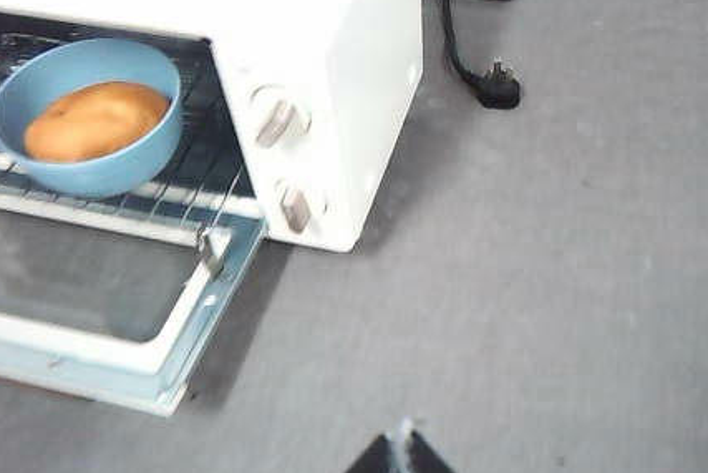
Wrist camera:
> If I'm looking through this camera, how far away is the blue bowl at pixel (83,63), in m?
Around 0.501 m.
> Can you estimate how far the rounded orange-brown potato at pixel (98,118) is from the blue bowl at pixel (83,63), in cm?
Straight line: 6.4 cm.
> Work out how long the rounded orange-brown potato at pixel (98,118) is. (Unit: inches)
Maybe 3.5 in.
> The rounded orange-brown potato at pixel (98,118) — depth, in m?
About 0.464 m from the camera.
